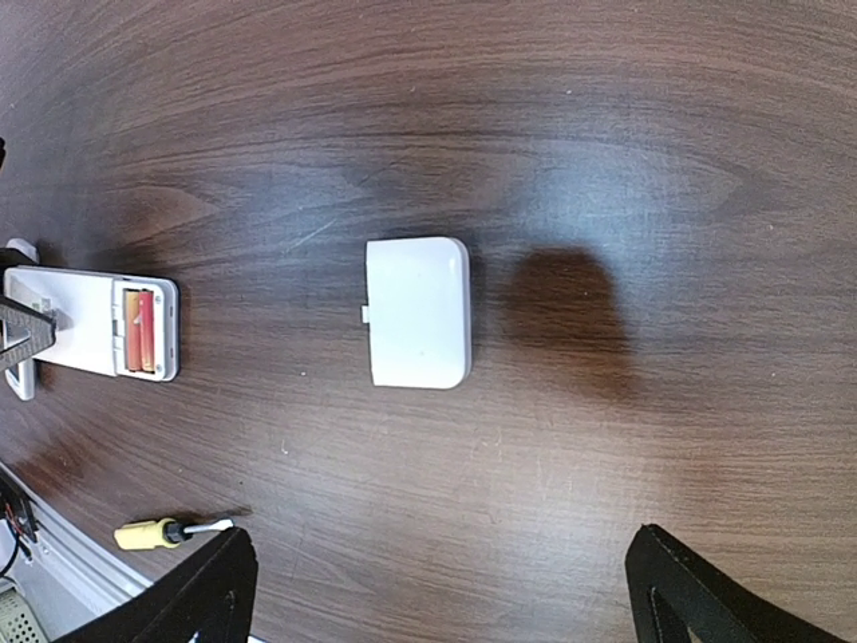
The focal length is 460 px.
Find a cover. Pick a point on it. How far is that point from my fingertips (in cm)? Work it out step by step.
Where the fingertips would meet: pixel (442, 561), depth ≈ 9.2 cm
Cover: pixel (419, 311), depth ≈ 16.2 cm
Forward = object depth − fingertip depth = 16.2 − 9.2 = 7.0 cm
Right of the fingertips ≈ -0.7 cm
Down from the fingertips ≈ -5.7 cm
Total distance = √(forward² + right² + down²) = √(7.0² + (-0.7)² + (-5.7)²) = 9.1 cm
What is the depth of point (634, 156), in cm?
14.2
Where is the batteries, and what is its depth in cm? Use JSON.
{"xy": [139, 331], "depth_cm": 20.3}
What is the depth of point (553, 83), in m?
0.147
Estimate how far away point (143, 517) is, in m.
0.254
